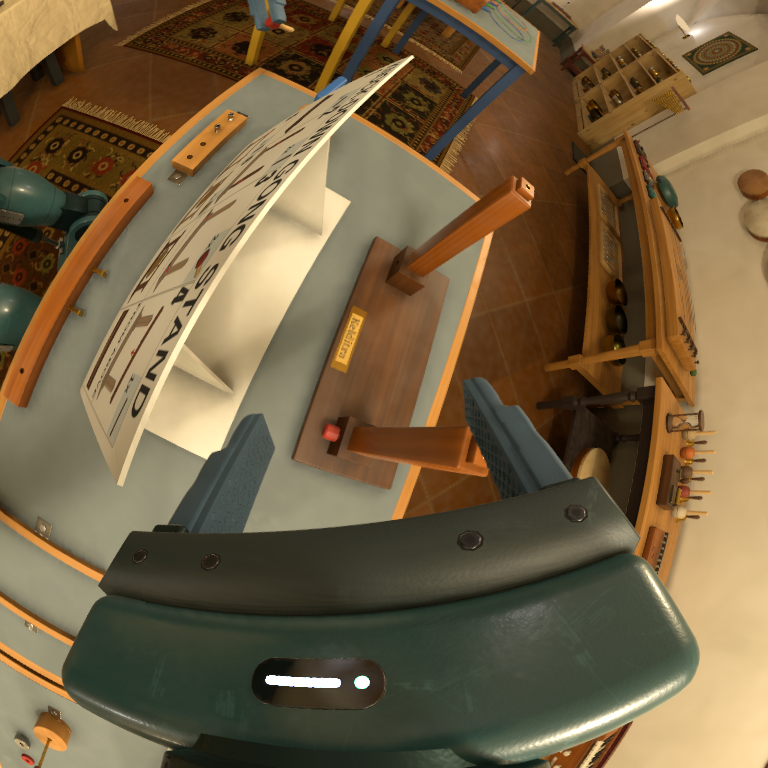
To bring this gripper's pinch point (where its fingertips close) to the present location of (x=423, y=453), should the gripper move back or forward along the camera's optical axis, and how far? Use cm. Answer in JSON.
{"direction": "forward", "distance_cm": 9.3}

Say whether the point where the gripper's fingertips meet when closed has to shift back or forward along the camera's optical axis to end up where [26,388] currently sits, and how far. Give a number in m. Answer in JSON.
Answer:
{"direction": "forward", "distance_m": 0.098}

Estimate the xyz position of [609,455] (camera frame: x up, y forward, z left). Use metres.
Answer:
(-0.402, 1.634, -1.266)

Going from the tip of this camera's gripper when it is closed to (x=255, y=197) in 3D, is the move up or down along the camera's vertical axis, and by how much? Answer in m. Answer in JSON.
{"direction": "up", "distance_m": 0.131}

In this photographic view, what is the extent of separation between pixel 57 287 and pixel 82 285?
0.035 meters

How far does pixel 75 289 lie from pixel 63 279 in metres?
0.023

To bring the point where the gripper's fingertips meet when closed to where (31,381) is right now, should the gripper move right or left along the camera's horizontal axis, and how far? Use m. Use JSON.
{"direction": "left", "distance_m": 0.407}

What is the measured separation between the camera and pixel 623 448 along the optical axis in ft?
5.457

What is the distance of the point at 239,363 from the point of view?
0.392 meters

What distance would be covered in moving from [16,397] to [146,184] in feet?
1.033

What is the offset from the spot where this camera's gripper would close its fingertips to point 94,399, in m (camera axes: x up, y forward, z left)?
(0.002, 0.061, 0.227)

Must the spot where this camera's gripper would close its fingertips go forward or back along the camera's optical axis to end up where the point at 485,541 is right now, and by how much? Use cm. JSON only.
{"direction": "back", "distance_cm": 9.8}

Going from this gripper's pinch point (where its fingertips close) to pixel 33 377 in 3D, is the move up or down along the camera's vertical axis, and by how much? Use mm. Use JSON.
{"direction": "up", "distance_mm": 22}

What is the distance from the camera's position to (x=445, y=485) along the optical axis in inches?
55.26

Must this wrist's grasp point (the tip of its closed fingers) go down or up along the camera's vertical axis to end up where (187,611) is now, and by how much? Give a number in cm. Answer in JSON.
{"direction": "down", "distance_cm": 2.7}

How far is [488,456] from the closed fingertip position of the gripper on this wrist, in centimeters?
5.9

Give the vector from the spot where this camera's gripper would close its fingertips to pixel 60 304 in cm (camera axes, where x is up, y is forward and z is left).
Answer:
(10.8, 12.3, 37.3)

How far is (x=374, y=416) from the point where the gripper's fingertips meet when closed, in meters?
0.300

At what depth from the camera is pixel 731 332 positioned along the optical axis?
1.220 meters

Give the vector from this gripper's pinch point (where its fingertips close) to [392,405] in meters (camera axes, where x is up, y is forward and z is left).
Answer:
(-0.014, 0.312, -0.020)
